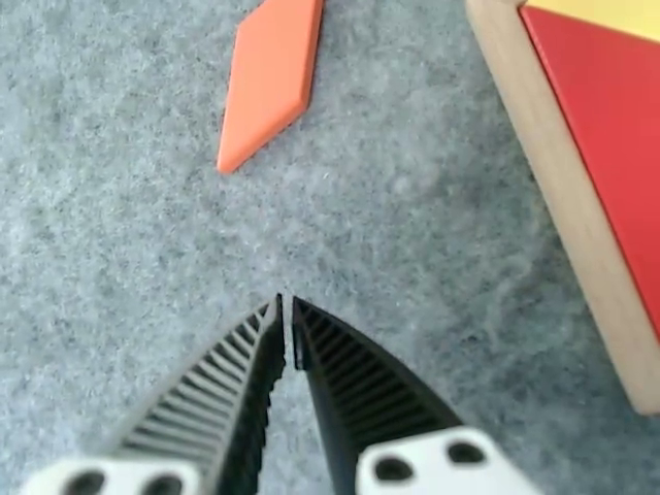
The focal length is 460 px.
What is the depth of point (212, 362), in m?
0.106
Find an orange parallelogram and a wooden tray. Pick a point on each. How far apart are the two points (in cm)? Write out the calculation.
Orange parallelogram: pixel (270, 77), depth ~ 14.3 cm
Wooden tray: pixel (541, 166), depth ~ 12.1 cm
Gap across the image ~ 8.0 cm
Depth gap = 14.3 - 12.1 = 2.2 cm
Distance = sqrt(gap across the image**2 + depth gap**2) = sqrt(8.0**2 + 2.2**2) = 8.3 cm
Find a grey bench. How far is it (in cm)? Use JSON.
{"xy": [413, 205], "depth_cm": 13.7}
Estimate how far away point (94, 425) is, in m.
0.167
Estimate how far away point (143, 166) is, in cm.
16.3
